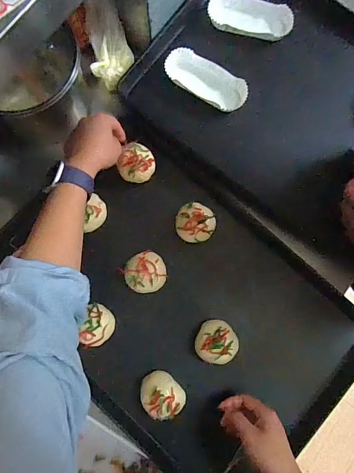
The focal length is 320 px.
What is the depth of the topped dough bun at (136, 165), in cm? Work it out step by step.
Opposite edges: (135, 142), (135, 183)
True span ≈ 7.4 cm
Apparent span = 183 − 142 = 41 px
Depth = focal length × true span ÷ apparent span = 320 × 7.4 ÷ 41 = 57.8 cm
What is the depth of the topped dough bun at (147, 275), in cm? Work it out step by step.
Opposite edges: (122, 272), (167, 272)
True span ≈ 7.5 cm
Apparent span = 167 − 122 = 45 px
Depth = focal length × true span ÷ apparent span = 320 × 7.5 ÷ 45 = 53.3 cm
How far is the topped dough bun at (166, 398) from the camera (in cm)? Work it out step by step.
Opposite edges: (162, 370), (162, 421)
True span ≈ 8.0 cm
Apparent span = 421 − 370 = 51 px
Depth = focal length × true span ÷ apparent span = 320 × 8.0 ÷ 51 = 50.2 cm
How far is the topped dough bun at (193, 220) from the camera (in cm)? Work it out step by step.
Opposite edges: (174, 222), (216, 222)
True span ≈ 7.1 cm
Apparent span = 216 − 174 = 42 px
Depth = focal length × true span ÷ apparent span = 320 × 7.1 ÷ 42 = 54.1 cm
